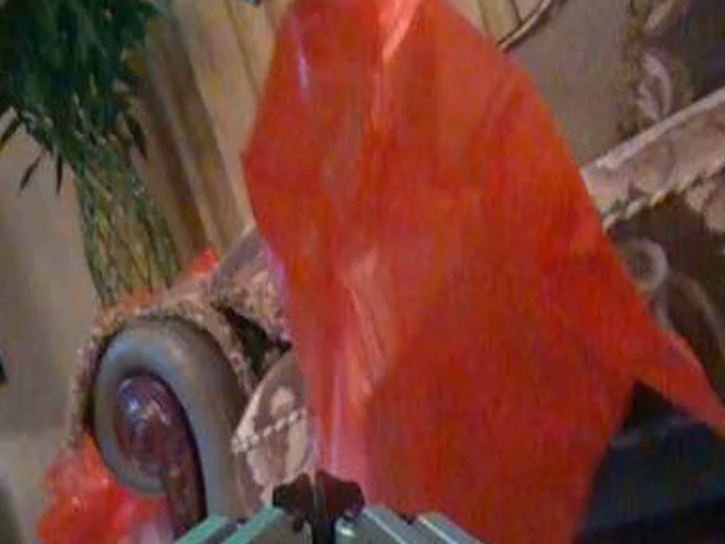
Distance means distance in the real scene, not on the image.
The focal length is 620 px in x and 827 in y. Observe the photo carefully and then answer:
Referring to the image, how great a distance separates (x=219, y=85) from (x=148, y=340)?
5.600 ft

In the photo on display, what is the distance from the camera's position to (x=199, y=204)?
2.65m

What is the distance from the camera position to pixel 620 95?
1.30 metres

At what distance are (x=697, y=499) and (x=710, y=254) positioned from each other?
0.25 meters

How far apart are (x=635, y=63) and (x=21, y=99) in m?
1.78

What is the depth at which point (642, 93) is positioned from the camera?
1.25 m

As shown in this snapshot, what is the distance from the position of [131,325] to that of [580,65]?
109.4 centimetres

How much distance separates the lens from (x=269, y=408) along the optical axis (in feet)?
2.89

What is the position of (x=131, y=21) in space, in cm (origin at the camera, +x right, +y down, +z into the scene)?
(-84.3, -68.6, 215.8)

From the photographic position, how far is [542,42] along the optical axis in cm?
157.5

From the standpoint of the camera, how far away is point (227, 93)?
254.4cm

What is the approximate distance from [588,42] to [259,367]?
3.208 feet

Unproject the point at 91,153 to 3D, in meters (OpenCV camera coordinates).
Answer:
(-0.906, -0.298, 1.955)

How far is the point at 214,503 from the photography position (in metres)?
0.99

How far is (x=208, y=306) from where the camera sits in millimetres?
1007

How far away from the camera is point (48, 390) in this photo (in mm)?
2323

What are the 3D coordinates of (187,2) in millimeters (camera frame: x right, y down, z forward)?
(-736, -849, 2523)
